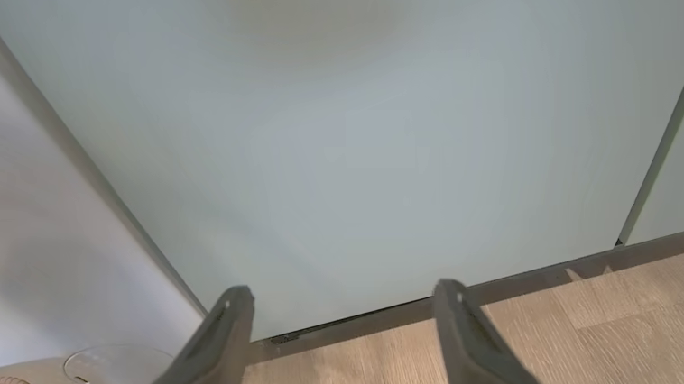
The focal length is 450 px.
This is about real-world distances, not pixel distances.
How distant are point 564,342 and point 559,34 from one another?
36.2 cm

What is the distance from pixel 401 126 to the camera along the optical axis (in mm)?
308

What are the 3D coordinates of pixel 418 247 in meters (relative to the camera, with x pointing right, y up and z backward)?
(0.071, -0.053, -0.402)

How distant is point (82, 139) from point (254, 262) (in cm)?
16.2

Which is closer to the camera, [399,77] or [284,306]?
[399,77]

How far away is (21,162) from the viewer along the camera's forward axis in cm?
27.3

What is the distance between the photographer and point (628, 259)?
54.8 cm

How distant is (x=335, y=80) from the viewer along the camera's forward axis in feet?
0.907

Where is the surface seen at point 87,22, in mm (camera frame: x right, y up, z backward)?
(-128, 85, -229)

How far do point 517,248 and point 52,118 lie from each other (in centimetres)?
39.7

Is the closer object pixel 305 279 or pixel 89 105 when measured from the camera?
pixel 89 105

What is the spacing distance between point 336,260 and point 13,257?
0.826ft

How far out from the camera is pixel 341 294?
16.92 inches

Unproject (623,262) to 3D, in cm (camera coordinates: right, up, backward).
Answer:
(36.1, -9.1, -54.8)

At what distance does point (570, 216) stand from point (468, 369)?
386 mm

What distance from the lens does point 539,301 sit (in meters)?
0.533

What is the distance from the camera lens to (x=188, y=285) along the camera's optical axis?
1.243ft

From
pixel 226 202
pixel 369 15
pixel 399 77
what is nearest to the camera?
pixel 369 15

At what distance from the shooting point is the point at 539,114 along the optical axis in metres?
0.322

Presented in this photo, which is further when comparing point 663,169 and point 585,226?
point 585,226

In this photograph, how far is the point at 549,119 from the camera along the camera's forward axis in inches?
12.89

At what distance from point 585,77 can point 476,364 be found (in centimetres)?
29.4

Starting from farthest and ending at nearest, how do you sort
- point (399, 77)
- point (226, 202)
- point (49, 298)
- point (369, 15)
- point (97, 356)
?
point (97, 356), point (49, 298), point (226, 202), point (399, 77), point (369, 15)
